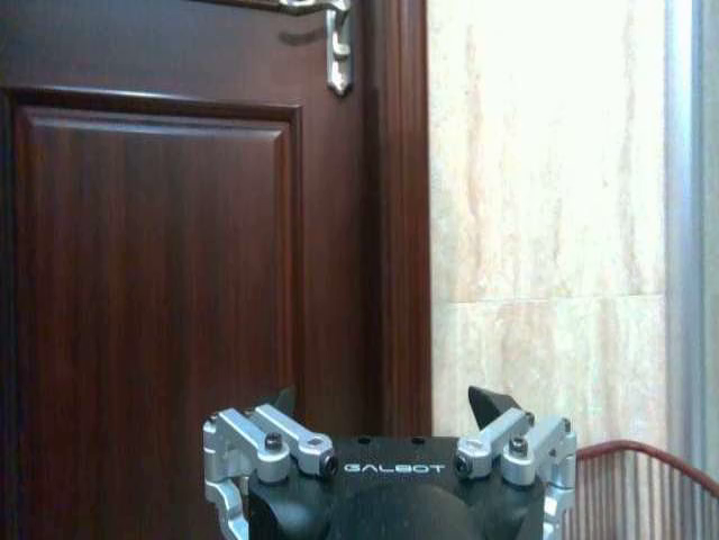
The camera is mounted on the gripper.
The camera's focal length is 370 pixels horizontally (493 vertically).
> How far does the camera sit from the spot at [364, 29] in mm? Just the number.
643
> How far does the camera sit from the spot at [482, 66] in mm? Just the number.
610
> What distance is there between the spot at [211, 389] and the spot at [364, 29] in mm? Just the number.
534
